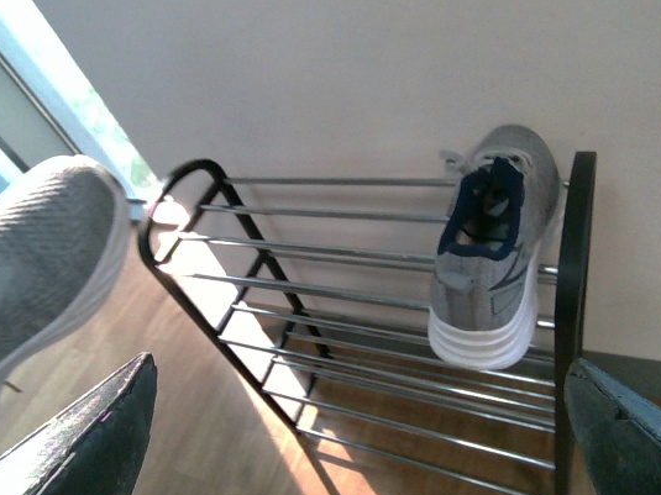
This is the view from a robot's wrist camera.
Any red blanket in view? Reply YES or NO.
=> NO.
